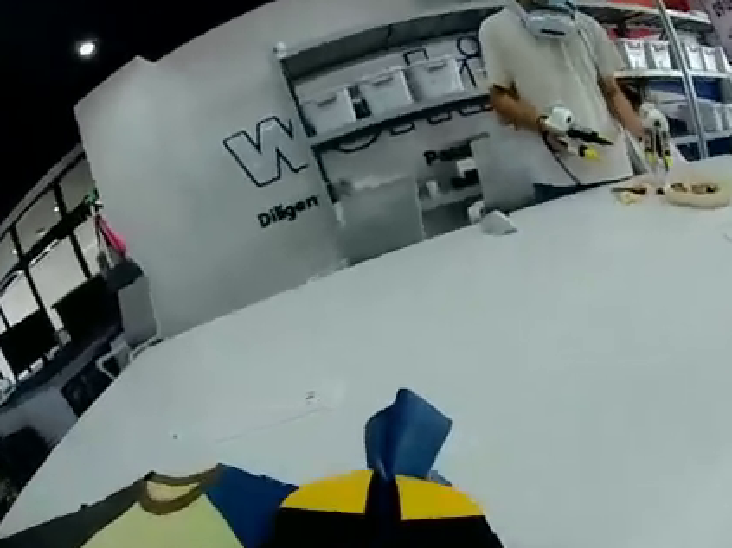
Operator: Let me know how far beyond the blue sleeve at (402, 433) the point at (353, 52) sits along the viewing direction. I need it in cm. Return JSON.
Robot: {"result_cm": 201.7}
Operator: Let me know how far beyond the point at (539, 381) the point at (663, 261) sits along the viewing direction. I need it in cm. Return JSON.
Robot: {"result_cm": 9.7}
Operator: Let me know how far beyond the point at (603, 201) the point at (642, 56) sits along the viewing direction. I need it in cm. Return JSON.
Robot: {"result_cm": 100.2}
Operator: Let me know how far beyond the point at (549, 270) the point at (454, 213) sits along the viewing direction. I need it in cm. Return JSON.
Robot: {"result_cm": 151.5}
